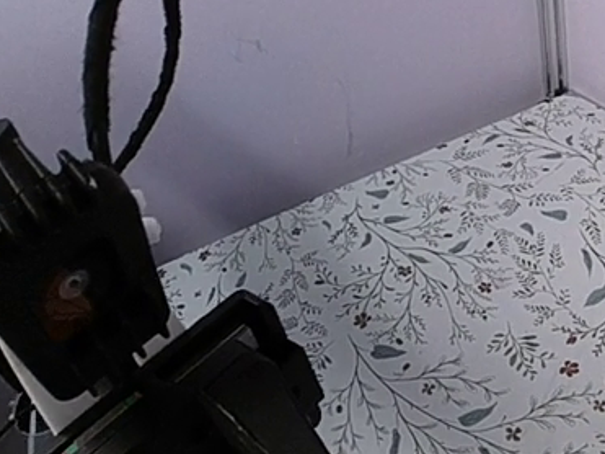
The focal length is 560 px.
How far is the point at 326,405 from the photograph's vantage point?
1.572 feet

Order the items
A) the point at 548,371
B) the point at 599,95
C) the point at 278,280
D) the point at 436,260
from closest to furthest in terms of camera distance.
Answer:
the point at 548,371 < the point at 436,260 < the point at 278,280 < the point at 599,95

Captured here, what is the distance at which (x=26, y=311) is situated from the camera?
0.296 ft

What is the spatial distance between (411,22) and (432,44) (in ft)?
0.16

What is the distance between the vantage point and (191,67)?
66.0cm

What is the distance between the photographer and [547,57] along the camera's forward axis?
793 mm

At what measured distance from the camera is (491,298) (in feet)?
1.69

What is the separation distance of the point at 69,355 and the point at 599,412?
1.366 ft

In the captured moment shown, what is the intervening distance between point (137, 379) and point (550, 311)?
1.414 ft

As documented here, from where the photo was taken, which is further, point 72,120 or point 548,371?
point 72,120

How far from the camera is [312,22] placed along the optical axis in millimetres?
673

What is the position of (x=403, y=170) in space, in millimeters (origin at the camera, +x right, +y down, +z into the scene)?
(134, -75, 728)

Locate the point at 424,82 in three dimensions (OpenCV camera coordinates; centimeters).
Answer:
(17.3, -20.7, 76.3)

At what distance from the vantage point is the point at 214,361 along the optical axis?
15.0 centimetres

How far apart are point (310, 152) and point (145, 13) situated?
0.29 meters

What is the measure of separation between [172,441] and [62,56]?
0.59 m

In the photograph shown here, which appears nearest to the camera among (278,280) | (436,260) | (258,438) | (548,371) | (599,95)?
(258,438)

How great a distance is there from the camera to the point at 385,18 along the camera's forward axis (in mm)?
696

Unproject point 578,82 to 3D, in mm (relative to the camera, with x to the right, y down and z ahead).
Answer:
(426, -227, 772)

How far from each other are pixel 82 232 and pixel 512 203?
591 mm

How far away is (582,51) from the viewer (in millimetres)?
731

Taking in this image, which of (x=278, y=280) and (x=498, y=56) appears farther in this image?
(x=498, y=56)

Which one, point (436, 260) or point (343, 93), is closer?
point (436, 260)
